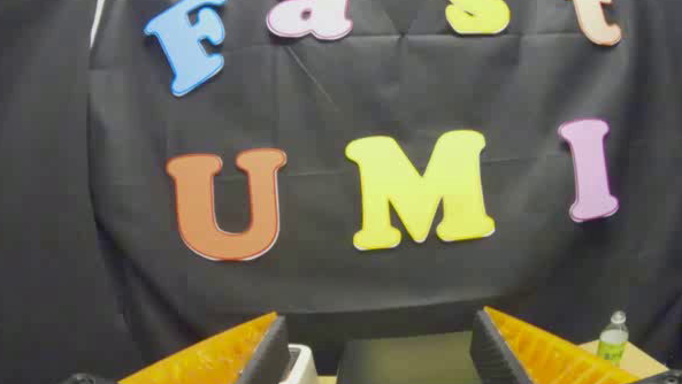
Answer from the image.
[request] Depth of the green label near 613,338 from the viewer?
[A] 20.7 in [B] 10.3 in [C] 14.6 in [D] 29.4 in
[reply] A
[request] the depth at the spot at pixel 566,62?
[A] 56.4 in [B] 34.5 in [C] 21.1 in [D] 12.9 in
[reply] B
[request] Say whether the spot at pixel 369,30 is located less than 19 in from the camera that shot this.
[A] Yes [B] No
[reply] B
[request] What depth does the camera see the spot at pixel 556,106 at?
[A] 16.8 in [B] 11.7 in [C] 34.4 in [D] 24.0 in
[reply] C
